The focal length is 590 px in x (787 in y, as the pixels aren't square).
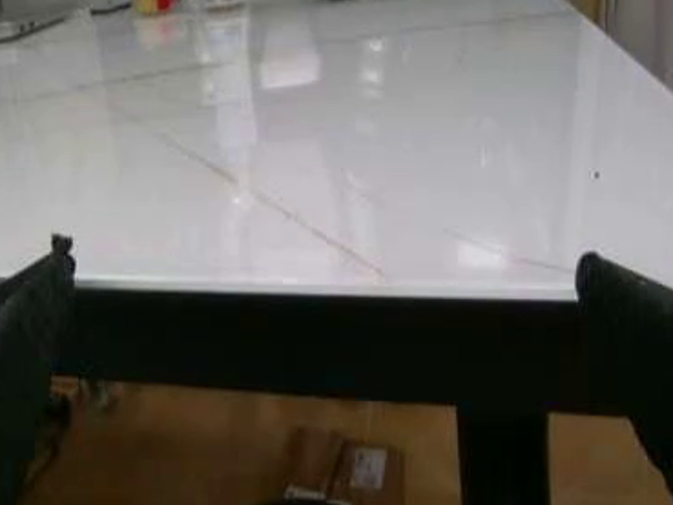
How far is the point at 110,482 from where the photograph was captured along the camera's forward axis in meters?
1.297

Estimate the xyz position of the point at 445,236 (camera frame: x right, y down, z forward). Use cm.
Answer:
(4.1, -0.5, 23.4)

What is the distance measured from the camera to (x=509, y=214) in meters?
0.243

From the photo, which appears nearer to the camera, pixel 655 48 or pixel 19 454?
pixel 19 454

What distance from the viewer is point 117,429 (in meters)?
1.433

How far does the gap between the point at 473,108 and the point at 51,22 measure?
728 mm

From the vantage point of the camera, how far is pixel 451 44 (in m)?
0.482

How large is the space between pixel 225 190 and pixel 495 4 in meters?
0.423

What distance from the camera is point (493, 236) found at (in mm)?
231

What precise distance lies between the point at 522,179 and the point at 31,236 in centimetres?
22.3

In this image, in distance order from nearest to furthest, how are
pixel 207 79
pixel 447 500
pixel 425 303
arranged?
pixel 425 303 < pixel 207 79 < pixel 447 500

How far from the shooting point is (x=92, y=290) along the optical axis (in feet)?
0.736

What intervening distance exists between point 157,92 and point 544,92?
278 millimetres

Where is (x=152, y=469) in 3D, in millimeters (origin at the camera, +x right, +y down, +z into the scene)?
(-429, 378, 1330)

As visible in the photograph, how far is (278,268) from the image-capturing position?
0.221 meters

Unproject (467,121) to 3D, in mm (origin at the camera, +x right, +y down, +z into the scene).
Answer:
(70, -54, 334)

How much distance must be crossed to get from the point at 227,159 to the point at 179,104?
117 mm

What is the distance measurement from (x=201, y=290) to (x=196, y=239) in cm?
3.2

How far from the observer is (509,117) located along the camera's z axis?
335 millimetres

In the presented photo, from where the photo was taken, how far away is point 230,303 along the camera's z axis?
21.7 cm

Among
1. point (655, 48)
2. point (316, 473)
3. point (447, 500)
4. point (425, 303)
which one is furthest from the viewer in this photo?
point (655, 48)

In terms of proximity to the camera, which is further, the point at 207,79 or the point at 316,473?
the point at 316,473

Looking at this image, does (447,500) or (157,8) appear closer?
(157,8)
